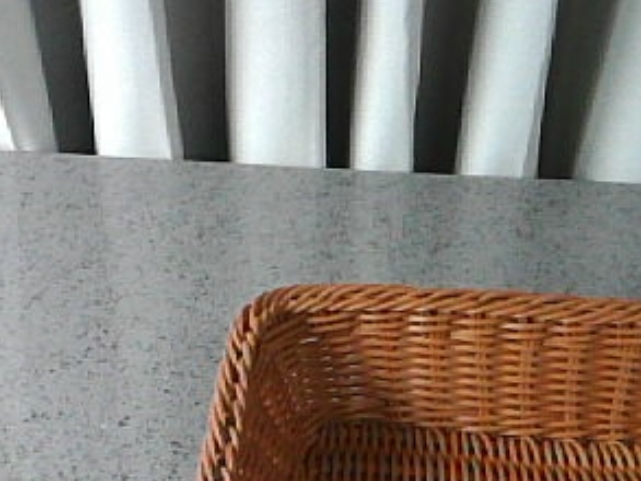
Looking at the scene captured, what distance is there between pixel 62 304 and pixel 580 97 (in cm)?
34.9

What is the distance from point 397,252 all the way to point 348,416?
0.159m

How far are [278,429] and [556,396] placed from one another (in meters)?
0.128

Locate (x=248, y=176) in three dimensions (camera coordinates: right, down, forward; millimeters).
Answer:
(-47, -42, 698)

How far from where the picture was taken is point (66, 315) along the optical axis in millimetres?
578

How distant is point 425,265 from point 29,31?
0.947ft

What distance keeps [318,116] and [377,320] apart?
0.245 m

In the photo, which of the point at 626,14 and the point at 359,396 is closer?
the point at 359,396

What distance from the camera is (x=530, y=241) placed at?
25.43 inches

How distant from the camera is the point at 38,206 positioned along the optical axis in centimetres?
66.4

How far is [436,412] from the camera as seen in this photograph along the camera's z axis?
0.493 m

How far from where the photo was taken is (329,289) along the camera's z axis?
1.605ft

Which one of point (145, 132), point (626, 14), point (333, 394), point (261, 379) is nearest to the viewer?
point (261, 379)

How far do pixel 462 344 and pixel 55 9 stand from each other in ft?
1.198

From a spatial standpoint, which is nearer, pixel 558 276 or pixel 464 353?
pixel 464 353

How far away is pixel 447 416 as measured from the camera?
0.493 m

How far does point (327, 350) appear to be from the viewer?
49.0 cm

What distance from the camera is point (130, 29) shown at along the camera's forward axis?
663mm

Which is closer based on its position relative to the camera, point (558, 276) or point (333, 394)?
point (333, 394)

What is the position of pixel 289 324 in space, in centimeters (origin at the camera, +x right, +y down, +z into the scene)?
(-1.4, 3.8, 48.1)

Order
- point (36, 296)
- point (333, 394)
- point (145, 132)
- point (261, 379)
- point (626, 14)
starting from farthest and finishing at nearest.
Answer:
point (145, 132), point (626, 14), point (36, 296), point (333, 394), point (261, 379)

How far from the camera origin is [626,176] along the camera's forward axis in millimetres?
703

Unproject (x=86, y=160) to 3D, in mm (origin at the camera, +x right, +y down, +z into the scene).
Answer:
(-153, -52, 708)
